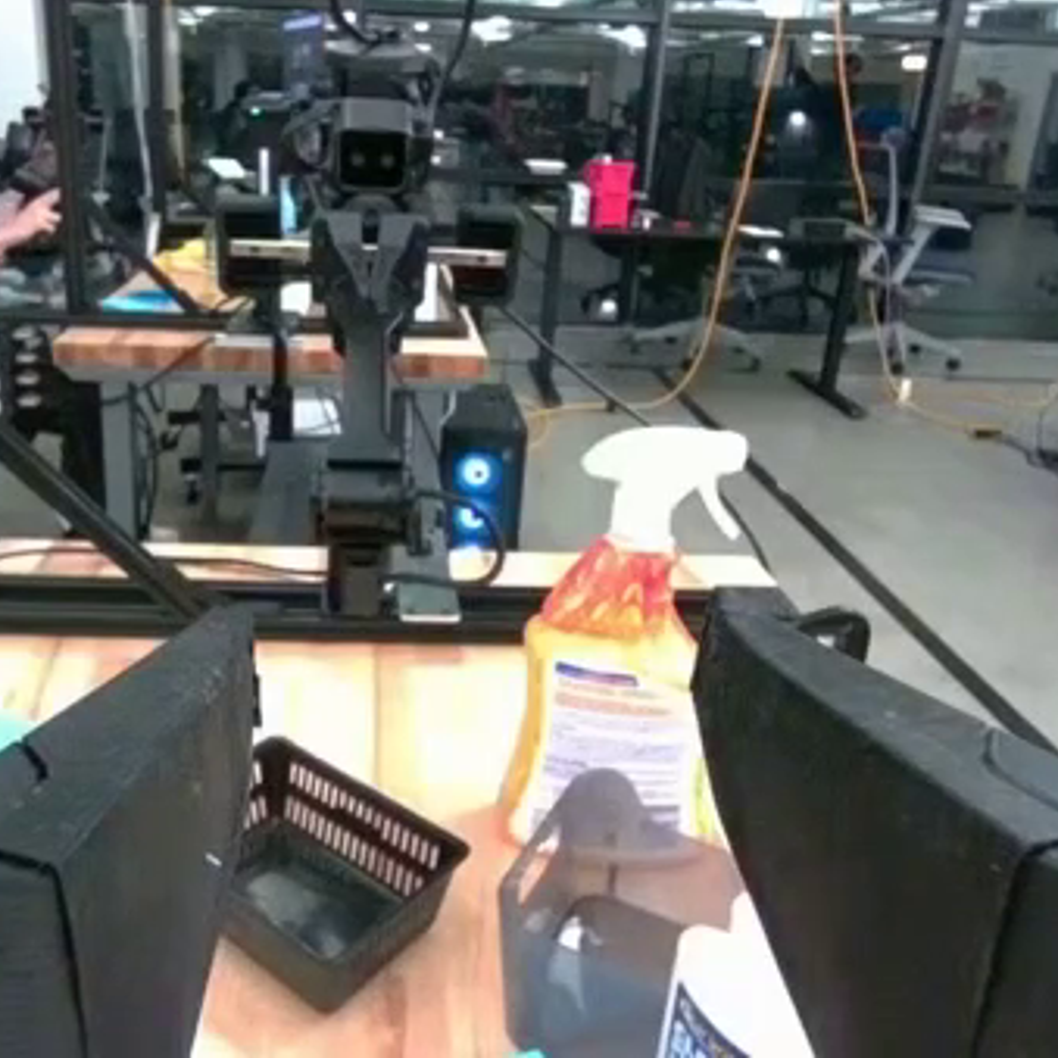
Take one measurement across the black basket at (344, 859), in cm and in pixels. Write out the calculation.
Real span: about 11.1 cm
Edge pixels: (267, 969), (369, 790)
Apparent span = sqrt((369 - 267)^2 + (969 - 790)^2) = 206 px
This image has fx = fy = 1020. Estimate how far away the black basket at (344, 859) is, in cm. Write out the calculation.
Depth = focal length * real span / apparent span = 1020 * 11.1 / 206 = 55.0 cm
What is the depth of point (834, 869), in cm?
7.9
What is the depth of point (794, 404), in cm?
440.4
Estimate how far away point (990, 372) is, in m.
4.834
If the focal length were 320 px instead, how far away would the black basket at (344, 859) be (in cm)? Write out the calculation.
Depth = focal length * real span / apparent span = 320 * 11.1 / 206 = 17.2 cm
